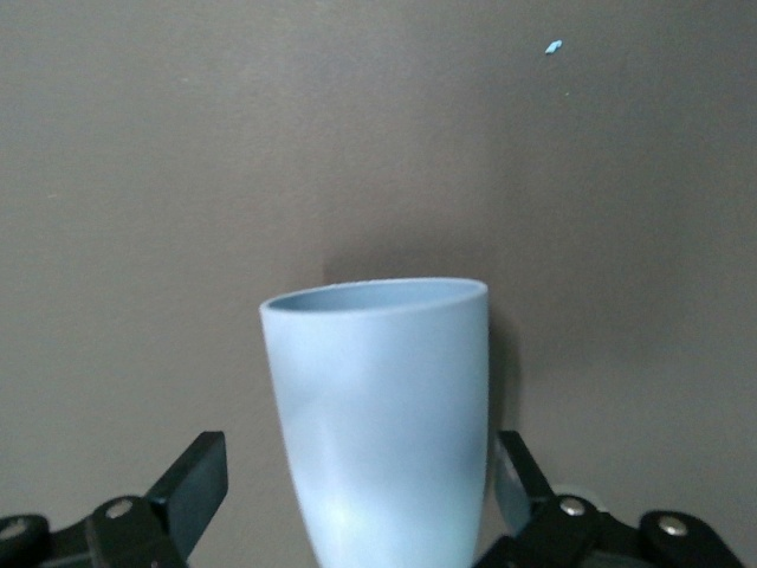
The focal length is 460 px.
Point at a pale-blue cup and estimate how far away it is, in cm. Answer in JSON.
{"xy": [380, 361], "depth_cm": 13.6}
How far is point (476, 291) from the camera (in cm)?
16.6
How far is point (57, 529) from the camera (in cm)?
21.6
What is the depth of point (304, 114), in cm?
20.4
